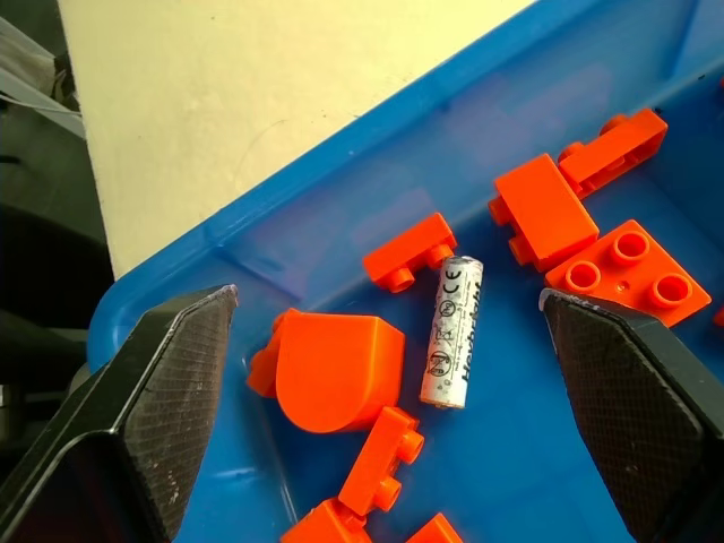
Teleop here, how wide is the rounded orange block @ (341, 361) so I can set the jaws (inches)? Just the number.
1.6
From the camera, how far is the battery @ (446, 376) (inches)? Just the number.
5.3
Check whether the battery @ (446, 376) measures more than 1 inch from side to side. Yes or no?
No.
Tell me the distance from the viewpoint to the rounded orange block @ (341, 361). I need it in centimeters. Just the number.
13.0
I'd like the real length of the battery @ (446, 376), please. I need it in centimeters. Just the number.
4.7
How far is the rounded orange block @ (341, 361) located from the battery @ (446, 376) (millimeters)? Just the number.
32
